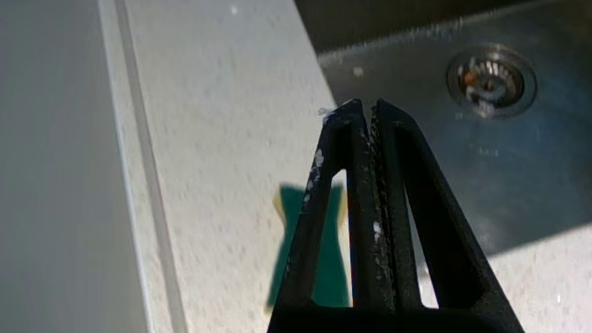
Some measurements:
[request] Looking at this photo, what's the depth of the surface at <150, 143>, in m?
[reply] 0.485 meters or so.
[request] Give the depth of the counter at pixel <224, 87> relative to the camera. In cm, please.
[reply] 51.3 centimeters from the camera.
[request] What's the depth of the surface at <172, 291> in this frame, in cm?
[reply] Close to 41.3 centimeters.
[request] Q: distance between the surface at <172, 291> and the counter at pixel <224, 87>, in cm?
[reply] Just about 18.6 centimeters.
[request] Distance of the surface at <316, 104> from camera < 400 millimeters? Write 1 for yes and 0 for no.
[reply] 0
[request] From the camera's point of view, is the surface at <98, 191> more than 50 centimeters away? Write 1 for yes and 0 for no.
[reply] 0
